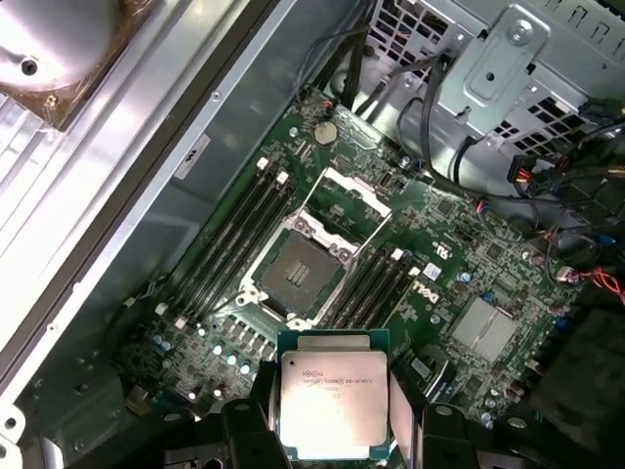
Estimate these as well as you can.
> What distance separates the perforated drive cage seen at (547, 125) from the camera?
Close to 11.6 inches.
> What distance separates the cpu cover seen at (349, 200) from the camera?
Close to 13.3 inches.
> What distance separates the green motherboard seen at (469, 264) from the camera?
Close to 13.3 inches.
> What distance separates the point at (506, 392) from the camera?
Close to 13.2 inches.
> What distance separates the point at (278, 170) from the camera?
Close to 13.1 inches.
